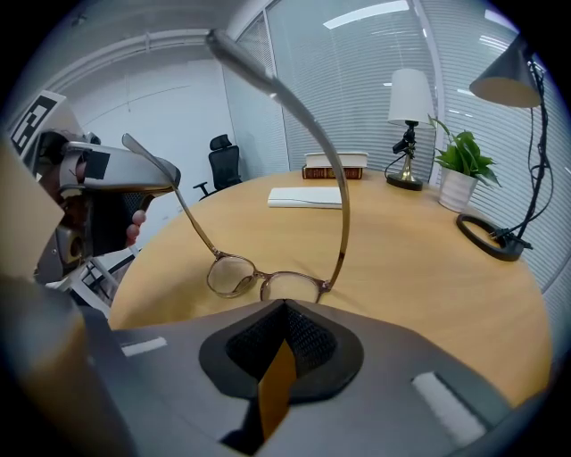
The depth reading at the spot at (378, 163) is 63.4 cm.
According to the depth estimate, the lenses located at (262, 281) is 14.0 cm from the camera.
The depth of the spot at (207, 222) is 28.9 cm.
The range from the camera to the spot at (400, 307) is 9.0 cm.
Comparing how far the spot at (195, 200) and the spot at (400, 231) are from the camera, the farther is the spot at (195, 200).
